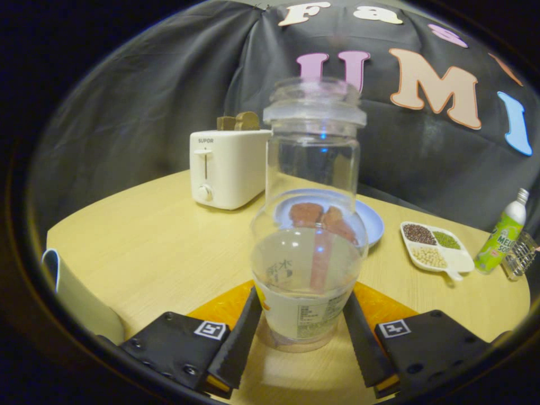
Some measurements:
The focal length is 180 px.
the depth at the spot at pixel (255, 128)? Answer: Roughly 0.409 m.
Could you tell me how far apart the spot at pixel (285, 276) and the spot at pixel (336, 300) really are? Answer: Somewhere around 0.033 m.
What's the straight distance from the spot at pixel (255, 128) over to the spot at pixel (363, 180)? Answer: It comes to 0.426 m.
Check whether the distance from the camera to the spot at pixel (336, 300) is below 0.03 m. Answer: No
